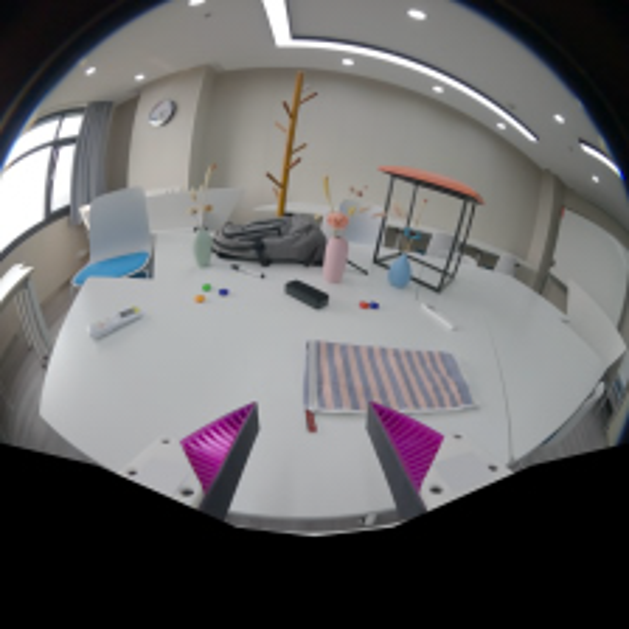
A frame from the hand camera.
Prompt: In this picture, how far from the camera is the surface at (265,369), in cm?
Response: 44.7 cm

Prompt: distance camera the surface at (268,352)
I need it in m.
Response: 0.490 m

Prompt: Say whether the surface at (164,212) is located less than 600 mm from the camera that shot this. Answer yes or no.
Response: No

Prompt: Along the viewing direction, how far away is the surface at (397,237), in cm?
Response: 268.9 cm

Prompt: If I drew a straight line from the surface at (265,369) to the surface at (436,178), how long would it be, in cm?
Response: 85.1 cm

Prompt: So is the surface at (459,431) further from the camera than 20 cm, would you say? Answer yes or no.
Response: Yes

